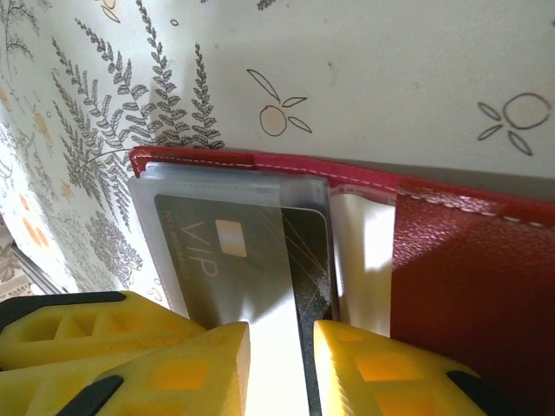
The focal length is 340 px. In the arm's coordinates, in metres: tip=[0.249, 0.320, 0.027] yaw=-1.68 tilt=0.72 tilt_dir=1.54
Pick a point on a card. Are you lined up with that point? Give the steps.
Card: pixel (225, 251)
Where the gripper would land, going straight down: (291, 329)
Offset right in the picture: about -0.020 m
Offset up in the picture: about 0.020 m
Picture right, in the arm's axes = (cos(yaw), sin(yaw)) = (cos(-1.68), sin(-1.68)) = (-0.109, -0.994)
Picture up, in the arm's axes = (-sin(yaw), cos(yaw)) = (0.994, -0.109)
Move = offset right * picture right + offset up * picture up = -0.020 * (-0.109, -0.994) + 0.020 * (0.994, -0.109) = (0.022, 0.018) m
New position = tip + move = (0.249, 0.320) + (0.022, 0.018) = (0.271, 0.338) m
Distance to move = sqrt(0.022^2 + 0.018^2) = 0.028 m
Lined up (within 0.02 m)? 0.028 >= 0.02, so no
